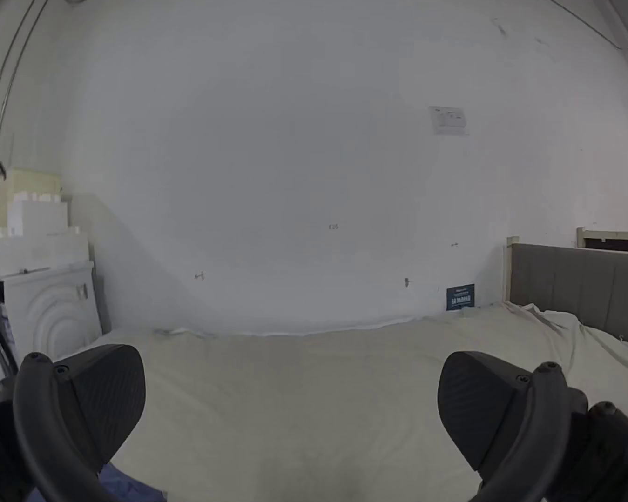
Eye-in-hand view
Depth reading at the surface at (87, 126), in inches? 41.8 inches.
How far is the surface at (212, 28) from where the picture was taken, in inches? 41.1 inches.
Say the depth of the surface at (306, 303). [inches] 46.8 inches.
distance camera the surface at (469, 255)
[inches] 47.6 inches.
